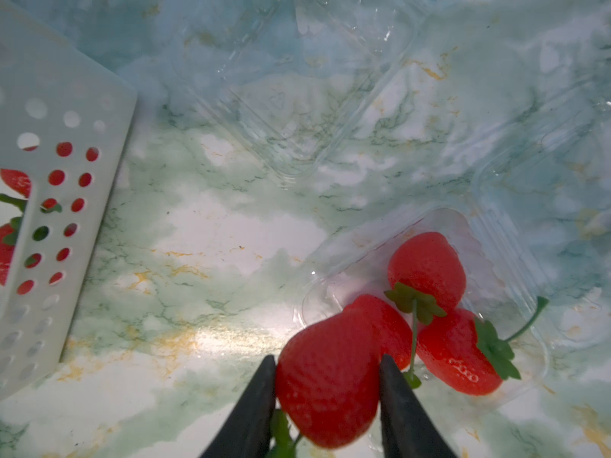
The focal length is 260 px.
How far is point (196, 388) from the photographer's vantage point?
0.176 metres

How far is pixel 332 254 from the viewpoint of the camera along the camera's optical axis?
6.39 inches

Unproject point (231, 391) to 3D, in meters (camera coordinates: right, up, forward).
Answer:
(-0.048, -0.100, 0.173)

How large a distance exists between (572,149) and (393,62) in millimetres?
117

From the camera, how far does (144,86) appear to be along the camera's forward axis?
0.172 m

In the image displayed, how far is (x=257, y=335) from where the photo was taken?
17.0 centimetres

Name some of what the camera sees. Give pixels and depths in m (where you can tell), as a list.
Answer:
- red strawberry (327, 380): 0.078 m
- clear container (319, 278)

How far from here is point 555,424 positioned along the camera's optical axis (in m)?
0.150

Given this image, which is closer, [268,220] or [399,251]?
[399,251]

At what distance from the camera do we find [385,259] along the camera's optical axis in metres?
0.159

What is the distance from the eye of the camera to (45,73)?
11.6cm

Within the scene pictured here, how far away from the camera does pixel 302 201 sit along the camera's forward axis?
0.163 meters

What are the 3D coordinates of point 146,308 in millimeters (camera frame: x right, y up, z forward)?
(-106, -50, 178)

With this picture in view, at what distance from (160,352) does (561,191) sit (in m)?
0.271

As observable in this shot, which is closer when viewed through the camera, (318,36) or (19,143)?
(19,143)

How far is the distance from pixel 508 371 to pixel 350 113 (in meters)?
0.157

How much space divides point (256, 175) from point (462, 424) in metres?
0.195

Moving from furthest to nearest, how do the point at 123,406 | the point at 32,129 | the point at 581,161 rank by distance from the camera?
the point at 123,406 > the point at 581,161 > the point at 32,129
